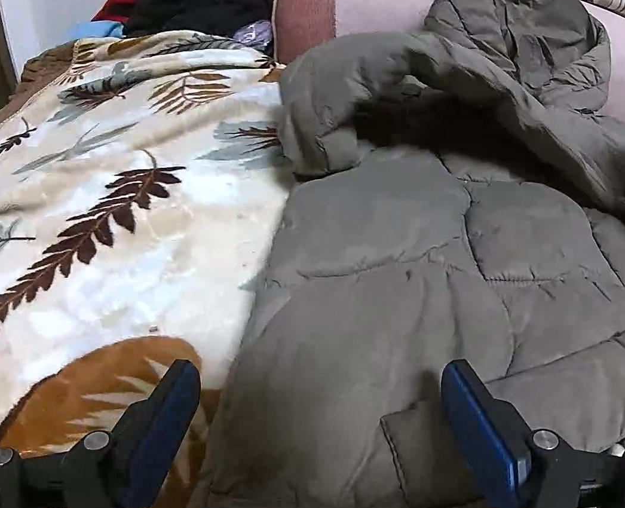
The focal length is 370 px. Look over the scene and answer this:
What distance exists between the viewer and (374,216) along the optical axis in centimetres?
19.0

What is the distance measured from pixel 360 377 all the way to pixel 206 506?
0.072 metres

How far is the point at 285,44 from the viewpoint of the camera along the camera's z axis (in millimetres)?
528

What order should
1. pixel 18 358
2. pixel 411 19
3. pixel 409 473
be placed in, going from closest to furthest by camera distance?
pixel 409 473, pixel 18 358, pixel 411 19

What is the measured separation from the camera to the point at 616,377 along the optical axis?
11.2cm

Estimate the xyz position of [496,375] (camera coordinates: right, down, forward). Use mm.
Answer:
(71, 47, 125)

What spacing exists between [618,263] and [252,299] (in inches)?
8.68

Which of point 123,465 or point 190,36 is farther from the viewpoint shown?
point 190,36

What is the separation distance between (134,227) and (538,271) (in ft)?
0.811

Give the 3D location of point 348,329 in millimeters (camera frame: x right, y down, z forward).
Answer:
(14, 29, 142)

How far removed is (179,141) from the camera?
1.055 ft

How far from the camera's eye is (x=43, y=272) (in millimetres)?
203

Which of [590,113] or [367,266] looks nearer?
[367,266]

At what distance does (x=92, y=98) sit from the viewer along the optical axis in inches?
17.50

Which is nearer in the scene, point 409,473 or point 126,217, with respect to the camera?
point 409,473

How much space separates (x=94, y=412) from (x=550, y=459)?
0.577 ft

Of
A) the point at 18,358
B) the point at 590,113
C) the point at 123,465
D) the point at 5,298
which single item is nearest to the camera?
the point at 123,465

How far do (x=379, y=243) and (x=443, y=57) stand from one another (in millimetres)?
140

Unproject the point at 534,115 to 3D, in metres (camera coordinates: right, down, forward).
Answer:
(0.149, -0.095, 0.204)

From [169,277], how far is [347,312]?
11.3 cm

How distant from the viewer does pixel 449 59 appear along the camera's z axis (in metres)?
0.207

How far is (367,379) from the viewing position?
127mm

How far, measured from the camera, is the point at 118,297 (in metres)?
0.191
